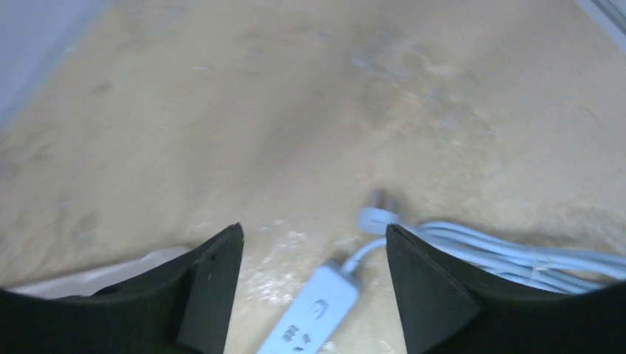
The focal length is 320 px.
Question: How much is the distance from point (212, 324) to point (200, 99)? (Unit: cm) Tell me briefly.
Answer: Measured in 3D, the distance from point (212, 324) to point (200, 99) is 28.6 centimetres.

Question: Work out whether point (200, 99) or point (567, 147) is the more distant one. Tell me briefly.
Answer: Of point (200, 99) and point (567, 147), the camera is farther from point (200, 99).

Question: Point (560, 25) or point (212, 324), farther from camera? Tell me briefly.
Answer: When point (560, 25) and point (212, 324) are compared by camera distance, the farther is point (560, 25).

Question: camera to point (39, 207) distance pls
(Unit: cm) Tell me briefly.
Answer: The z-distance from the camera to point (39, 207) is 40.3 centimetres.

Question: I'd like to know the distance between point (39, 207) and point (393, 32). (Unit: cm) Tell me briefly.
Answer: Between point (39, 207) and point (393, 32), the distance is 47.0 centimetres.

